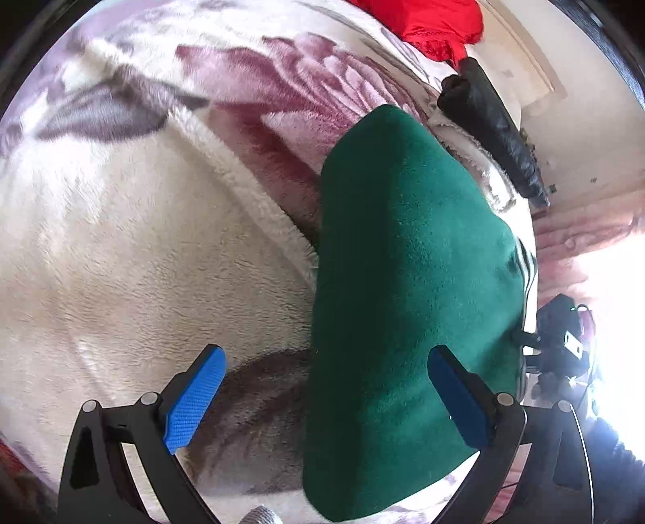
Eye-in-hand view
Is the floral fleece blanket at (141, 250) less than 30 centimeters from the camera? Return a boolean.

True

does the camera sit more than 30 centimeters from the point at (193, 305)
Return a boolean.

False

